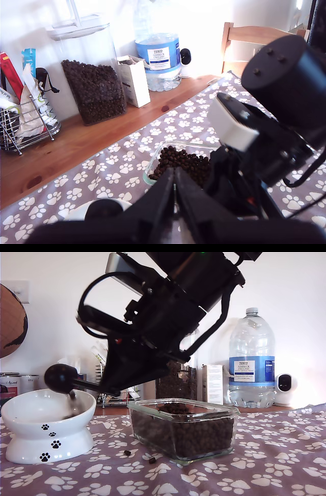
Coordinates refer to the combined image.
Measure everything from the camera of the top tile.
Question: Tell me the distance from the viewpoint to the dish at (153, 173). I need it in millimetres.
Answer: I'd estimate 438 millimetres.

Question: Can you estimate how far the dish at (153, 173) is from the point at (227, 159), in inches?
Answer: 7.8 inches or so.

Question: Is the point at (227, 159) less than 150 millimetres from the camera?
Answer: no

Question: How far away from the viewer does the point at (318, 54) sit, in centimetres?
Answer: 20.0 centimetres.

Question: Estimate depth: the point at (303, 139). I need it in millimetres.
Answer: Approximately 222 millimetres.

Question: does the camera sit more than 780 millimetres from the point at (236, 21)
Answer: yes

